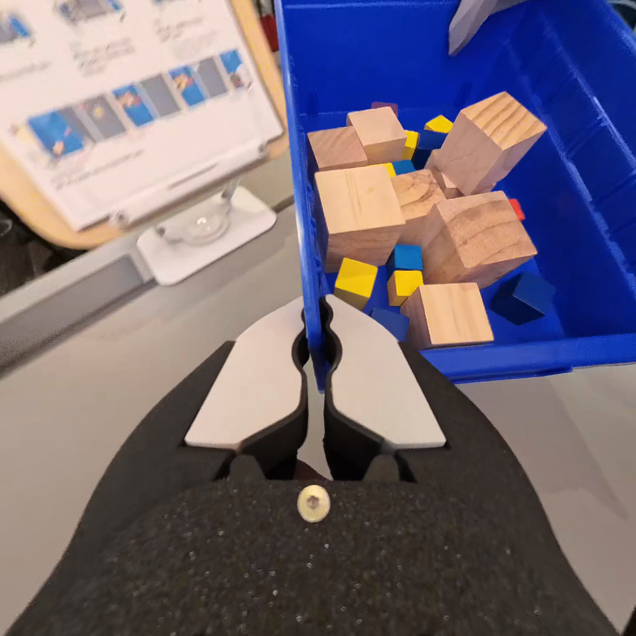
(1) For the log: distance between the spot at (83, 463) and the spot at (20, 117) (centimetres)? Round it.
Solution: About 36 centimetres.
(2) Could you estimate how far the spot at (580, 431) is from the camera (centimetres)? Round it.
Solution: About 25 centimetres.
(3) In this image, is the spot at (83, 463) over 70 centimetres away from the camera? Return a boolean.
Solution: False
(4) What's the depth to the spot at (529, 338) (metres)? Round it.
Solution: About 0.20 metres.
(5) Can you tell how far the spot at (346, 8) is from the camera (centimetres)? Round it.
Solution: About 21 centimetres.
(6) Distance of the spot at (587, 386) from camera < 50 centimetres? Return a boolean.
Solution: True
